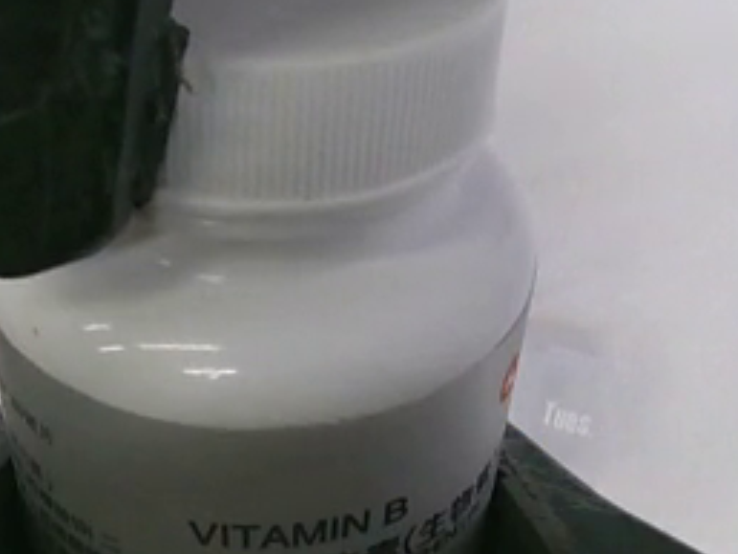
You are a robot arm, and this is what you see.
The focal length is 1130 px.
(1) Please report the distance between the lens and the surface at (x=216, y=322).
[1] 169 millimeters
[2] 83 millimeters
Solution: [2] 83 millimeters
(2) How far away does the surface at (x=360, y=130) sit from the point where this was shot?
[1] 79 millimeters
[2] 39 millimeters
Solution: [1] 79 millimeters
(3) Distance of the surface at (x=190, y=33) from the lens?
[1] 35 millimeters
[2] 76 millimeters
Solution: [2] 76 millimeters
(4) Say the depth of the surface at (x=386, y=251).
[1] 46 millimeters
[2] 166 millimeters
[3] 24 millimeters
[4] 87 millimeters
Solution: [4] 87 millimeters
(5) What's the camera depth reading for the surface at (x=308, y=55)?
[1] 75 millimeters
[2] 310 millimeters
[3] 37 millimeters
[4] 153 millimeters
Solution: [1] 75 millimeters
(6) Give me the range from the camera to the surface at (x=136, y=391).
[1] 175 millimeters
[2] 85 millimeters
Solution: [2] 85 millimeters
